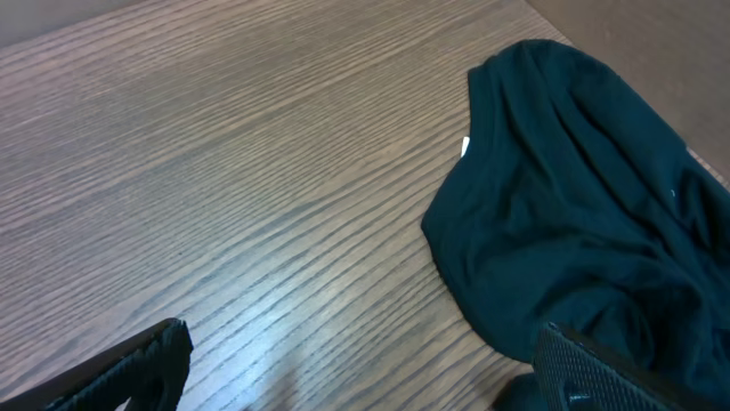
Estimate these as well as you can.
Input: Which way is the dark garment at (576,220) from the fingertips, left or right, and how far?
Output: Right by 159 mm
Input: Suppose you drive the end effector forward by 320 mm. Would you still come up short of the dark garment at (576,220)? (yes/no)
Output: No
